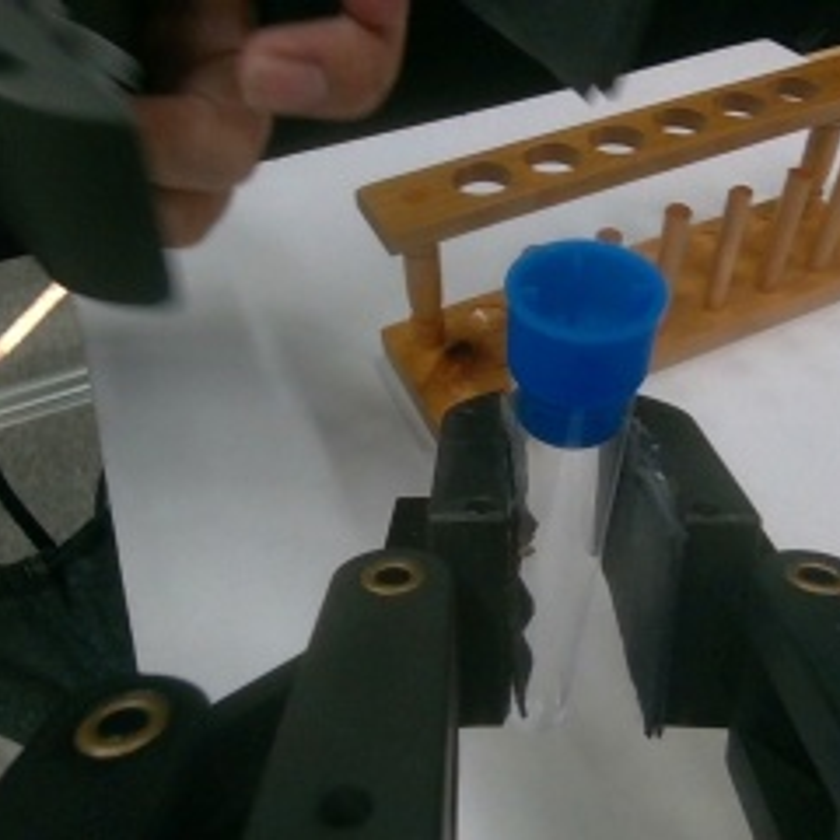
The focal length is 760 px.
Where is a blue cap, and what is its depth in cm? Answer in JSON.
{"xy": [586, 288], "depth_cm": 6.4}
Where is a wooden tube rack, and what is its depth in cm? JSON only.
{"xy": [803, 253], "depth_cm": 35.6}
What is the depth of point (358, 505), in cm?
28.9
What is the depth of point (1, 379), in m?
1.287
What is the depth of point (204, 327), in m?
0.364
